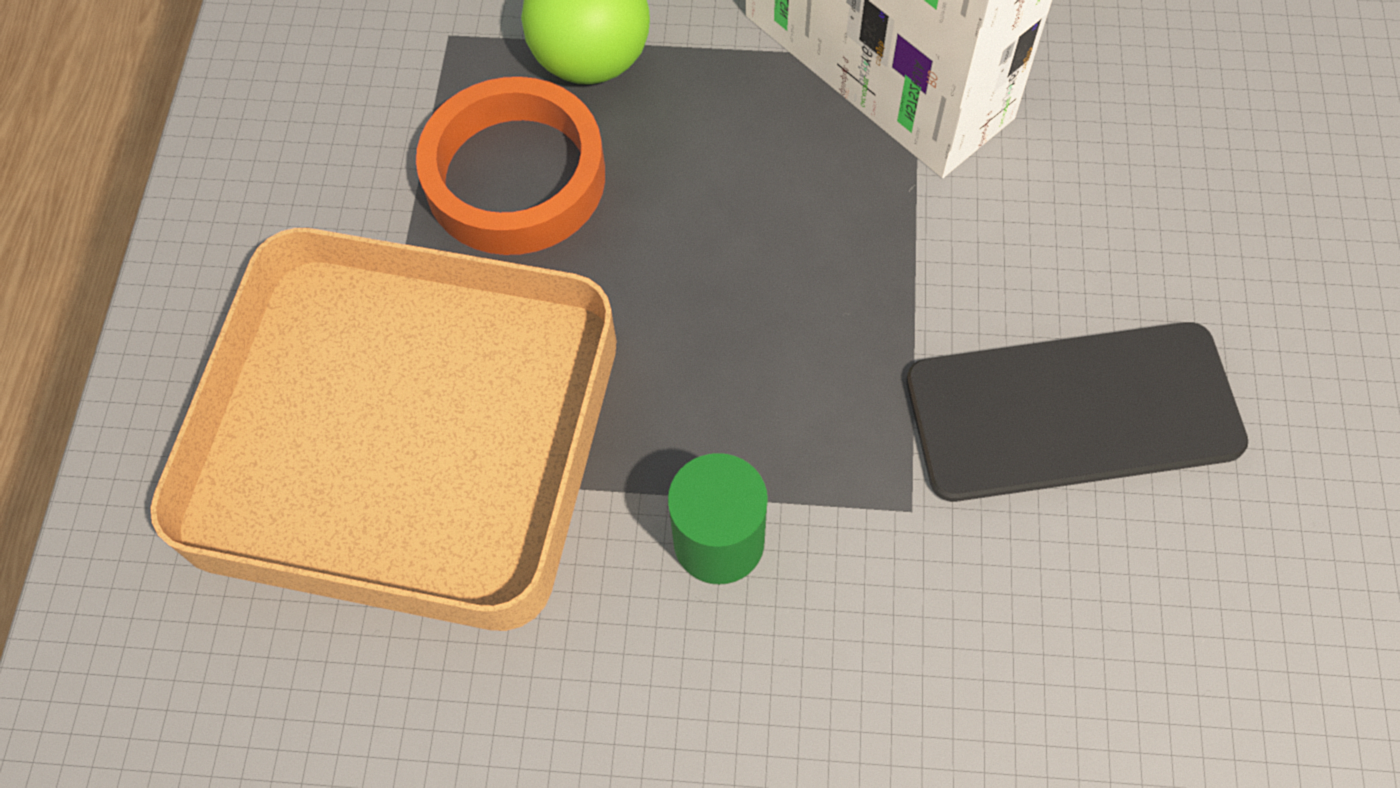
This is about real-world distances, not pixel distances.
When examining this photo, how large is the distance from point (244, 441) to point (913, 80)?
1.237 feet

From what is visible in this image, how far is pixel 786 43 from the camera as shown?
73.9cm

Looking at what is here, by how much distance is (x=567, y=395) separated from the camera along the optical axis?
65.1cm

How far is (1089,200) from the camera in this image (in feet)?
2.286

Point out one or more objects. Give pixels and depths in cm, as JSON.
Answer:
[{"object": "phone", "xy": [1074, 411], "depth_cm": 63.5}]

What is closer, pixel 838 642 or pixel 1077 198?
pixel 838 642

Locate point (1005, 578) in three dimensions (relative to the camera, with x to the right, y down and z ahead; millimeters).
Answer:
(141, 85, 610)

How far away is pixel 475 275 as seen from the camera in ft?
2.180

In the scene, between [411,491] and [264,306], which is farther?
[264,306]

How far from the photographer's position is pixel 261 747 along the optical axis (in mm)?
585

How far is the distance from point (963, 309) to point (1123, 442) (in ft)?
0.340

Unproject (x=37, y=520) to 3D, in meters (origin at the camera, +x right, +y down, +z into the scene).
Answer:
(-0.787, 0.150, 1.568)

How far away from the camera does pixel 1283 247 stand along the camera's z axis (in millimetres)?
682

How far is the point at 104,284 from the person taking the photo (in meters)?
1.705

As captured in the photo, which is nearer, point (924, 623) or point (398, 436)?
point (924, 623)

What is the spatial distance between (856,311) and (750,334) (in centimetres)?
5.6

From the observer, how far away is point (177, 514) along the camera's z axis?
622 mm

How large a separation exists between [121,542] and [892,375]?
38.0 centimetres
